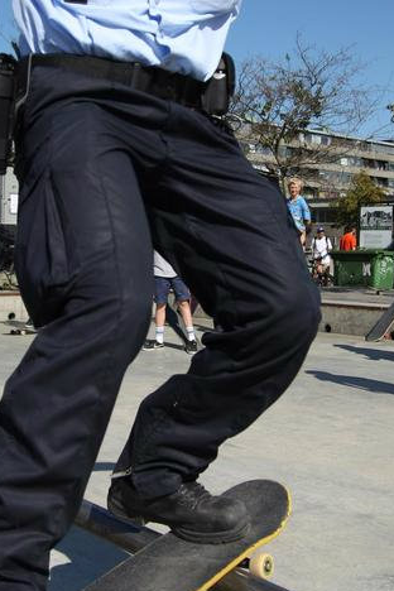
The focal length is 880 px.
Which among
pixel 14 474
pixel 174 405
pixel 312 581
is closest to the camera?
pixel 14 474

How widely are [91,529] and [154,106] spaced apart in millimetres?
1073

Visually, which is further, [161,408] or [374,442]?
[374,442]

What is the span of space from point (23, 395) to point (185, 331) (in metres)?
8.78

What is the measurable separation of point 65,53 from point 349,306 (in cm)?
1159

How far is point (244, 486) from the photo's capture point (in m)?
2.41

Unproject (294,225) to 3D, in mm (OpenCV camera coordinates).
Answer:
(252, -181, 2251)

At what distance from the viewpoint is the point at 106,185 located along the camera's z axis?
1.90 meters

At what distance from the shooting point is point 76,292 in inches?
72.8

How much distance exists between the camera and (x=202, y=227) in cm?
210

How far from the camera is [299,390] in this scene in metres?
7.69

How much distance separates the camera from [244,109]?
28655mm

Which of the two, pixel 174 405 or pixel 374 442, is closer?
pixel 174 405

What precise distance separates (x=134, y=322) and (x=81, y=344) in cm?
13

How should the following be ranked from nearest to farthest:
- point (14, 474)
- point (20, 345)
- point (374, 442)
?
point (14, 474)
point (374, 442)
point (20, 345)

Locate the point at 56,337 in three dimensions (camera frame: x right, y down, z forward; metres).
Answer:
(-0.29, 0.09, 1.85)

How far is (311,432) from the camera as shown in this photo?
19.3 feet

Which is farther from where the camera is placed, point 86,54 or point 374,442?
point 374,442

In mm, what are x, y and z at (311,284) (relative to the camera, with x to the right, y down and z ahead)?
(278, -27, 2129)

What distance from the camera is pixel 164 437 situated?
7.33 ft

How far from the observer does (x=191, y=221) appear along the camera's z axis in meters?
2.12

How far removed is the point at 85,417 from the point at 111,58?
2.68 feet

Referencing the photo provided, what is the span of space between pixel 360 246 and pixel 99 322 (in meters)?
23.9
